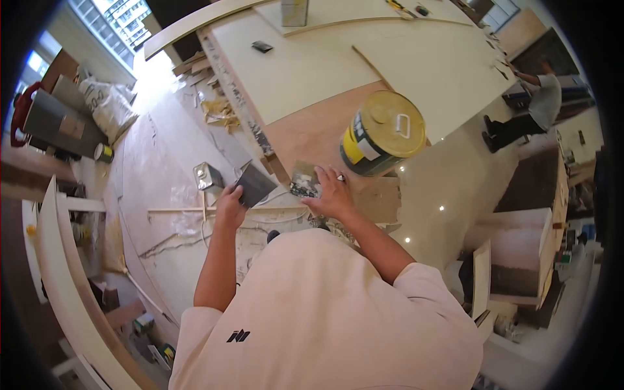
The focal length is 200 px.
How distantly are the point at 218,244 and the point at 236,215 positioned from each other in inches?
3.58

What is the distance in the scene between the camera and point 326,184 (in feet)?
1.606

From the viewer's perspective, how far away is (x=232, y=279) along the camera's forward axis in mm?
391

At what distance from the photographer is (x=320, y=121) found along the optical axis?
572mm

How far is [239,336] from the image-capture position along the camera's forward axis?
18.9 cm

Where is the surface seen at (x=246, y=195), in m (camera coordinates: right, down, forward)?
(-0.157, -0.003, 0.526)

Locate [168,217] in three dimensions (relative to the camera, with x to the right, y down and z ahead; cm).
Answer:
(-105.6, 15.9, 128.5)

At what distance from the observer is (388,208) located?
1.395 m

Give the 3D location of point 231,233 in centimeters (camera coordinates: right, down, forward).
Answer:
(-17.2, 8.4, 44.0)

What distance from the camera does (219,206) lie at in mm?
460

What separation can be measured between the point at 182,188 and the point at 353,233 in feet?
4.363

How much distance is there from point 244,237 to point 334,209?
101.6 cm

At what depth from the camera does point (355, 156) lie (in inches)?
18.76

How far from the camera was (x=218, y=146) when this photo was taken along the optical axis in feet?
4.497

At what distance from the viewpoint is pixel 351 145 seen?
1.536ft
